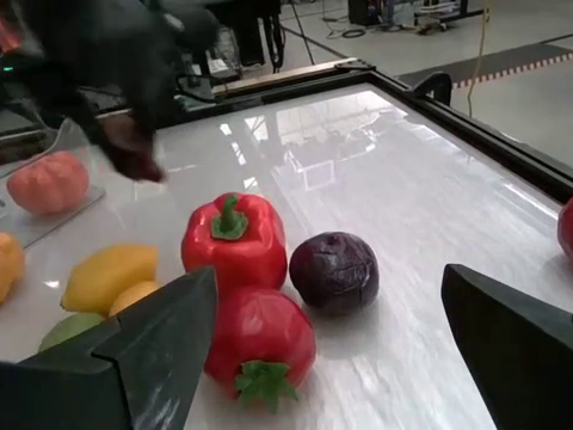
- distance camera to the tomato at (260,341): 0.208m.
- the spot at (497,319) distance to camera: 0.081m.
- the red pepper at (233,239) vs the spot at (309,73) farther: The spot at (309,73).
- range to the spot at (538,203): 0.354m.
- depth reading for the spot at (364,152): 0.478m.
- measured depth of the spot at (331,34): 3.980m.
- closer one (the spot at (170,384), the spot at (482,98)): The spot at (170,384).
